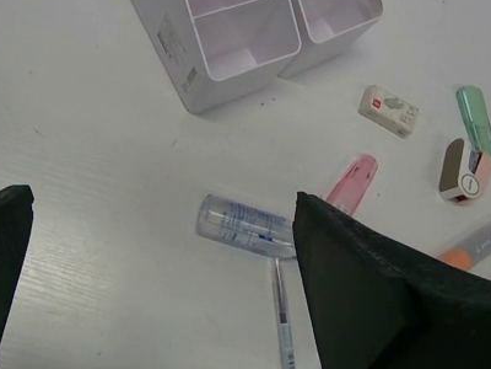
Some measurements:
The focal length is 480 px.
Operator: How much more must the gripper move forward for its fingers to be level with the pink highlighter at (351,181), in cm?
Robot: approximately 18.0 cm
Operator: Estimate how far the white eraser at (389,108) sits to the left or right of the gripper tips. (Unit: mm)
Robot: right: 215 mm
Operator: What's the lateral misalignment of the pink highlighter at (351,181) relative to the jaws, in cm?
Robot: right: 16.5 cm
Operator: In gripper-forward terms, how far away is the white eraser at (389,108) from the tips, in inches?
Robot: approximately 10.1 in
